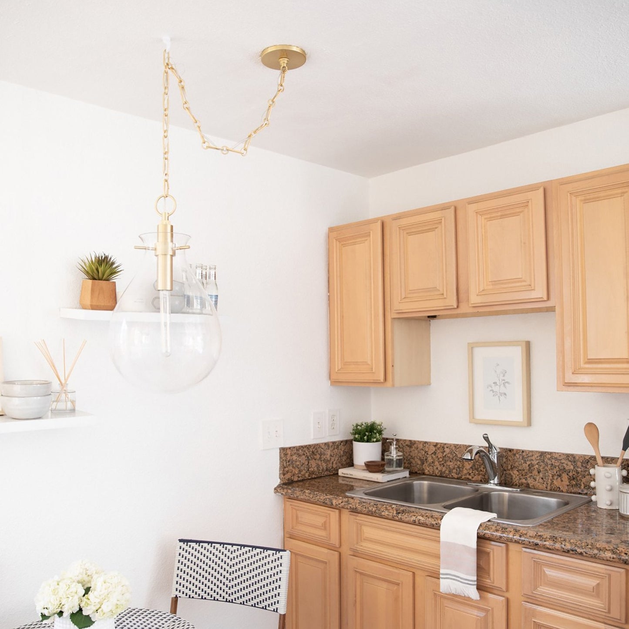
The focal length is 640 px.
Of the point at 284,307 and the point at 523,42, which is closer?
the point at 523,42

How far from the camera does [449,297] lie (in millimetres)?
2609

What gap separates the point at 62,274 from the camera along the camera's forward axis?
2244 millimetres

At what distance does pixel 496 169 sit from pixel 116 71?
1.65 meters

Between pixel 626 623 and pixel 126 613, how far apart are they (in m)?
1.51

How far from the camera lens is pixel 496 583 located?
6.81ft

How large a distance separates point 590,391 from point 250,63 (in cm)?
159

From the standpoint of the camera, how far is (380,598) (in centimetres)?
241

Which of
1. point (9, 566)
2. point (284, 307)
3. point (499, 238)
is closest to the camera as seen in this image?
point (9, 566)

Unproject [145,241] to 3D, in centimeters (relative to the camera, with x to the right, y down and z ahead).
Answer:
(-33, -14, 125)

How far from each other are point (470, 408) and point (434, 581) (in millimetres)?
857

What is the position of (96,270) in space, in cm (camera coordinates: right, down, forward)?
(-76, -15, 222)

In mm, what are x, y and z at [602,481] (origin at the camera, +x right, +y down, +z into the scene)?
(1037, 602, 2293)

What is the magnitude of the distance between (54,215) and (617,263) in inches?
77.0

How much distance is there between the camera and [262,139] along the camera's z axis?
9.10 feet

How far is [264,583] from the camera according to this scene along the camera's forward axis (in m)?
2.25

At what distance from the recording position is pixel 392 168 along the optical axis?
10.5 feet

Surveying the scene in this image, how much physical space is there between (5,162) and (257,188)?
1.07 m

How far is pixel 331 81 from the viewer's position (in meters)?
2.17

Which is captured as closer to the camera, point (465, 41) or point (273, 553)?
point (465, 41)

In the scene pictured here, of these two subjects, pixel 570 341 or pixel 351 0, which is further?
pixel 570 341

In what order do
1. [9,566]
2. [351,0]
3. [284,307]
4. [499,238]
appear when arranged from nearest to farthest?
[351,0] → [9,566] → [499,238] → [284,307]

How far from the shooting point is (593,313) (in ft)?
7.23
